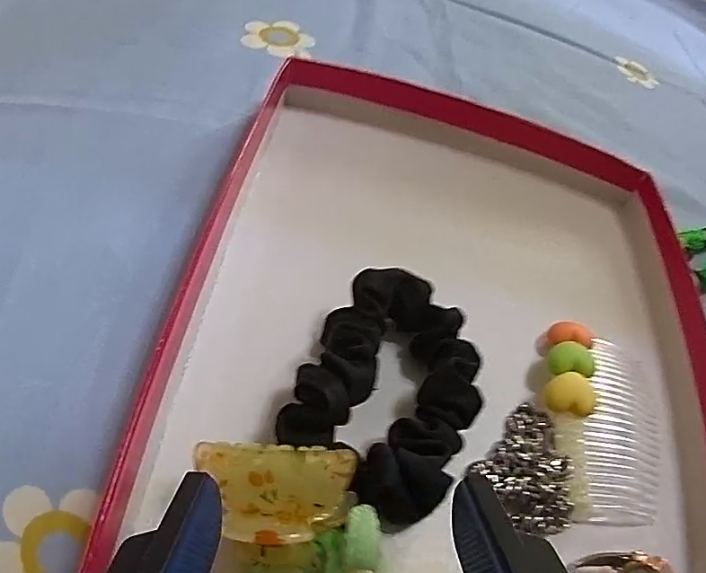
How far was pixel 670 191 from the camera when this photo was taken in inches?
12.67

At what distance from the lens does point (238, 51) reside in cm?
30.4

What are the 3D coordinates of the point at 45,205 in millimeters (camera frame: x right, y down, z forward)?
(-129, -37, 208)

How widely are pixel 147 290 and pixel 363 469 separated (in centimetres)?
10.1

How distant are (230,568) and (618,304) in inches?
8.13

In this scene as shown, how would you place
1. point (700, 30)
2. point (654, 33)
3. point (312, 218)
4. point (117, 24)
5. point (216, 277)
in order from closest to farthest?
point (216, 277) < point (312, 218) < point (117, 24) < point (654, 33) < point (700, 30)

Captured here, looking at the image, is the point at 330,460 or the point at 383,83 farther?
the point at 383,83

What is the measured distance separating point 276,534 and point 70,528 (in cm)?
6.4

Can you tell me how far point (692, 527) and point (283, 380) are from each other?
0.17 m

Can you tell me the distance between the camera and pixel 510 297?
22.9 centimetres

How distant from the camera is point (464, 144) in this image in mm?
286

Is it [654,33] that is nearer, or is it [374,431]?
[374,431]

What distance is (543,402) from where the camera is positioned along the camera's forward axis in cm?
19.3

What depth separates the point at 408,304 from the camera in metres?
0.19

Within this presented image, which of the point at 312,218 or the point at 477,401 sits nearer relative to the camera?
the point at 477,401

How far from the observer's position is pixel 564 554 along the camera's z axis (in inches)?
6.35

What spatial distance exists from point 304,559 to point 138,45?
0.966 ft

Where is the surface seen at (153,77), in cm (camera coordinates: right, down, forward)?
(-10.7, -11.6, 27.5)

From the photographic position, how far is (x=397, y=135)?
280mm

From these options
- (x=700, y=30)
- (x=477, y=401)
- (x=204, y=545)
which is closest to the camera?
(x=204, y=545)

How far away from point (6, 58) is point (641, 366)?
1.260 feet

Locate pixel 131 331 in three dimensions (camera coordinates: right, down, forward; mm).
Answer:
(-76, 14, 180)

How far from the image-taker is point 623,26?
0.49 m
